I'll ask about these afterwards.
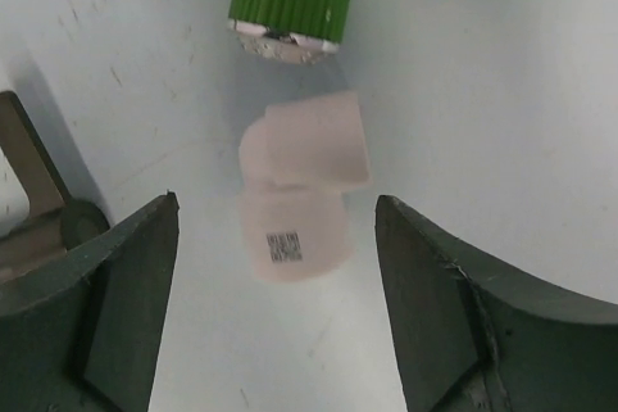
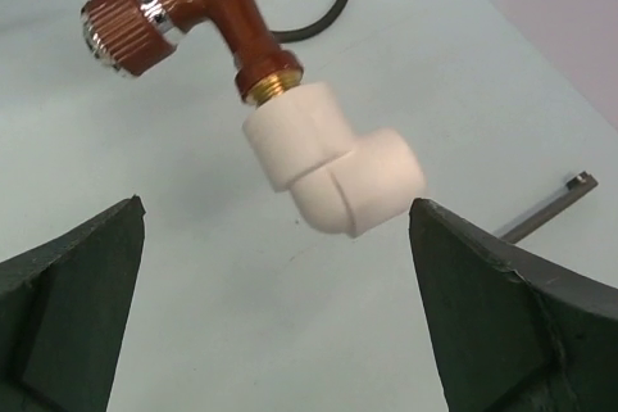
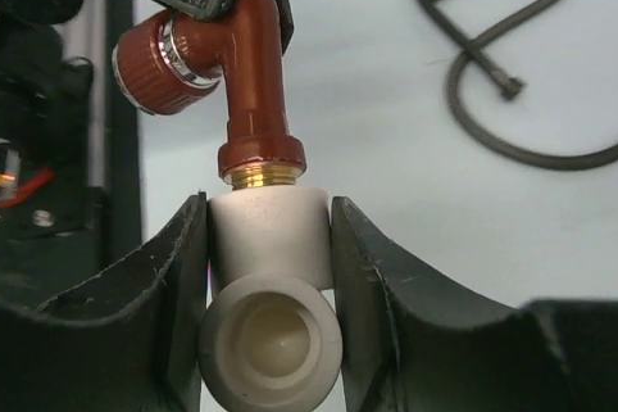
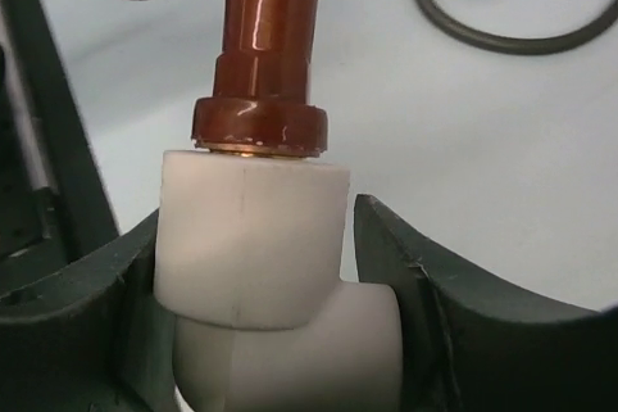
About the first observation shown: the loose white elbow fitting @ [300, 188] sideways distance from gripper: 0.8 centimetres to the right
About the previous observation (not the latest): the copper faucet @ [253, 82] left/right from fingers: 0.7 centimetres to the left
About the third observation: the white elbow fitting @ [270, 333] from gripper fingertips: 3.9 centimetres
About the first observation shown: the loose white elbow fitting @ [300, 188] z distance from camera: 16.5 centimetres
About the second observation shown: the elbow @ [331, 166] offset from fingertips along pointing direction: 2.6 centimetres
